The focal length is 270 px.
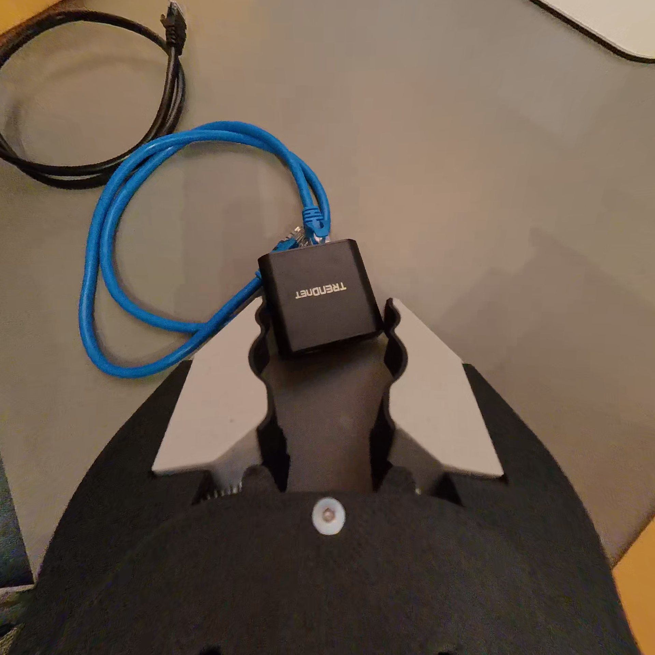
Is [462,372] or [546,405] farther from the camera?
[546,405]

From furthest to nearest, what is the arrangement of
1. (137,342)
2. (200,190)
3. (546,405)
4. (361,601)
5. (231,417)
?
(200,190) → (137,342) → (546,405) → (231,417) → (361,601)

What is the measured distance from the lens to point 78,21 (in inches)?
9.73

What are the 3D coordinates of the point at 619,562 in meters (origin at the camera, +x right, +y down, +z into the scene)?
(0.121, 0.098, 0.114)

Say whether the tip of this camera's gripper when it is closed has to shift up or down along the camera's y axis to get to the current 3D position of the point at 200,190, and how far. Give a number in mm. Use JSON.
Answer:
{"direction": "up", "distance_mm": 78}

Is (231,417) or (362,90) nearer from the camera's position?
(231,417)

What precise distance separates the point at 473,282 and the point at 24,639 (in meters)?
0.183

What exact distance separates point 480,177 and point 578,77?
10.4 cm

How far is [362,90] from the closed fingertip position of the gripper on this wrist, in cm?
16.4

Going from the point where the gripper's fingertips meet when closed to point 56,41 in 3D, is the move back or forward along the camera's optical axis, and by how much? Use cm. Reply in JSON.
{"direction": "forward", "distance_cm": 9.0}

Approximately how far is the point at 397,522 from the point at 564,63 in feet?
0.971

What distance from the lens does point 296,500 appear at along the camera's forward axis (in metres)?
0.052

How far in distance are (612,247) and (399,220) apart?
11.6 cm

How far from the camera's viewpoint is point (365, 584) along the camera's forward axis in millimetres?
42

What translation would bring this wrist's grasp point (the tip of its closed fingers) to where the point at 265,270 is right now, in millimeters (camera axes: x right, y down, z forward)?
(-31, -13, -17)

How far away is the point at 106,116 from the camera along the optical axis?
0.213m

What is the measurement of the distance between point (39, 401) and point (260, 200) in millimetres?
175

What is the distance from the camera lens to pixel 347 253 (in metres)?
0.140

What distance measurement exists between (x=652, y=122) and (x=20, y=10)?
1.643 ft

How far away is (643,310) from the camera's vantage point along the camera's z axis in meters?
0.141

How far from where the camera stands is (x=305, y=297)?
0.131 m

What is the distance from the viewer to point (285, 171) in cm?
18.5

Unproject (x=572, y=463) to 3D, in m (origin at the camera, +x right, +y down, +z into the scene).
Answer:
(0.113, 0.062, 0.126)

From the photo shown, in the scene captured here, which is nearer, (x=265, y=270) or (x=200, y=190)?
(x=265, y=270)

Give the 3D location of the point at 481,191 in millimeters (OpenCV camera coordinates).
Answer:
(94, -83, 168)

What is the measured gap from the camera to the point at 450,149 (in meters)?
0.178

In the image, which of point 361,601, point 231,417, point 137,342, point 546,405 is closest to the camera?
point 361,601
